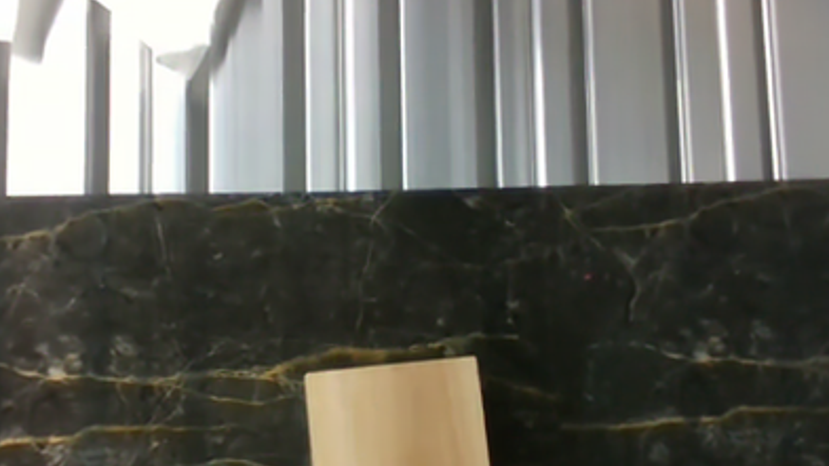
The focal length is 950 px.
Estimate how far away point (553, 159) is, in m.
0.398
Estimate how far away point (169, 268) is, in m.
0.382
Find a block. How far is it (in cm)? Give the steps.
Pixel: (397, 454)
Edges: (310, 465), (488, 446)
Apparent span = √((488 - 310)² + (465 - 446)²) = 179 px
Real span ≈ 6.1 cm
Depth = focal length · real span / apparent span = 950 · 6.1 / 179 = 32.4 cm
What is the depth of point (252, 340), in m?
0.380
